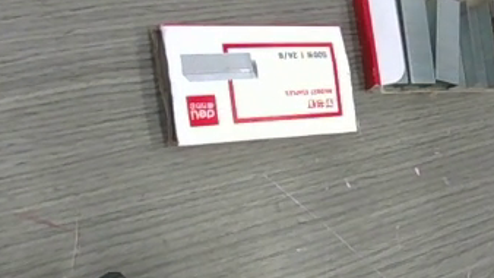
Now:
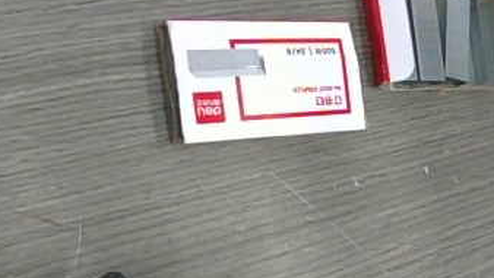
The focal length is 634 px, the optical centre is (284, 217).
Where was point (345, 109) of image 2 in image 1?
[337, 111]
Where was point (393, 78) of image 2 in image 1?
[384, 81]
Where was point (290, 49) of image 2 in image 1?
[282, 52]
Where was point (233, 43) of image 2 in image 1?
[225, 47]
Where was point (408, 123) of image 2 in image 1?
[399, 125]
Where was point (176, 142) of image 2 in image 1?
[170, 145]
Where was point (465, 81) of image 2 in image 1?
[455, 84]
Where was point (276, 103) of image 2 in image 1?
[269, 106]
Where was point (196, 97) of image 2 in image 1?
[190, 100]
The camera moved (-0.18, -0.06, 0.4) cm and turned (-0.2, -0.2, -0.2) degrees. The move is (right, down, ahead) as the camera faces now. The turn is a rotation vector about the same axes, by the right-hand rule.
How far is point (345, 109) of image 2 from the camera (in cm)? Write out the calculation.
Match in image 1: (337, 111)
Lens distortion: small
Corrected for the turn = (337, 111) rotated by (0.2, 0.2, 0.2) degrees = (340, 109)
Parallax in x = 340 − 345 = -5 px, too small to triangulate
Depth by eye ≈ 22.1 cm
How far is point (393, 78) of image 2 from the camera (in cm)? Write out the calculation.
Match in image 1: (384, 81)
Lens distortion: small
Corrected for the turn = (384, 81) rotated by (0.2, 0.2, 0.2) degrees = (387, 79)
Parallax in x = 387 − 393 = -6 px, too small to triangulate
Depth by eye ≈ 23.3 cm
